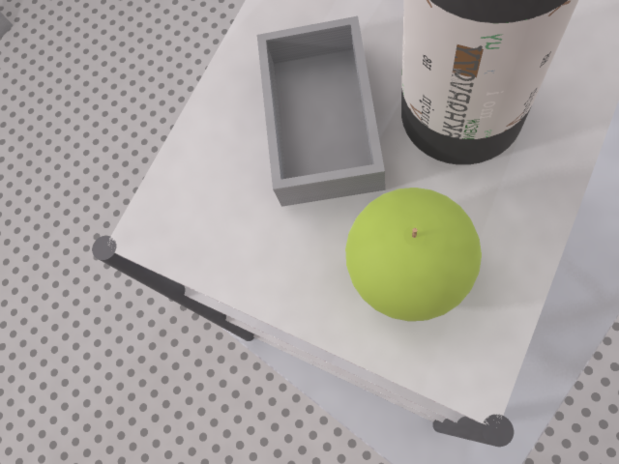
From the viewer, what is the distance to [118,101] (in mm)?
2014

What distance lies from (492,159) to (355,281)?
14.5cm

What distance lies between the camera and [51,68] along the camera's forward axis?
82.60 inches

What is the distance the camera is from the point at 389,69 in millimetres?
442

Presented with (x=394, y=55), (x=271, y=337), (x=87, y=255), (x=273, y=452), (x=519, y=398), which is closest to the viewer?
(x=394, y=55)

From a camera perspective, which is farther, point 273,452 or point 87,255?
point 87,255

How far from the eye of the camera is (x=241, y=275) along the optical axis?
40.7 centimetres

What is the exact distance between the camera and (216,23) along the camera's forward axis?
6.759 ft

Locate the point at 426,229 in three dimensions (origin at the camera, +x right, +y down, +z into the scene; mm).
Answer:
(65, -1, 322)

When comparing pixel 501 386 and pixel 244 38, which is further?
pixel 244 38

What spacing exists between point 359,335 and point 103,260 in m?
0.20

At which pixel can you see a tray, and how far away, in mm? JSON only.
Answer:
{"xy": [319, 113], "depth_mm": 435}

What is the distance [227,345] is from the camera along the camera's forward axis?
1.70 metres

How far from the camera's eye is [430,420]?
2.566 ft

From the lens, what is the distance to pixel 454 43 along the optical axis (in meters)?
0.29

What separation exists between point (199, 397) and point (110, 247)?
132.8cm

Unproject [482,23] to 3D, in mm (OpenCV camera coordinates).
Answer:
(79, -96, 266)

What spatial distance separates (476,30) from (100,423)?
5.548ft
